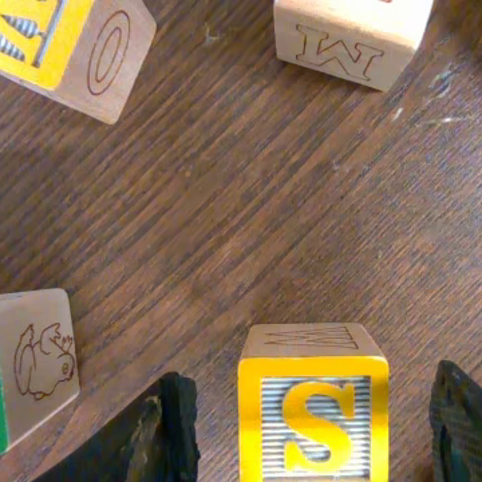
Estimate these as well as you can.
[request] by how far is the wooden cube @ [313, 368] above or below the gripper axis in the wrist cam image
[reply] Approximately 1.1 centimetres up.
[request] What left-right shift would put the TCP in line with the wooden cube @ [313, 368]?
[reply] 0.4 centimetres right to line up with the wooden cube @ [313, 368].
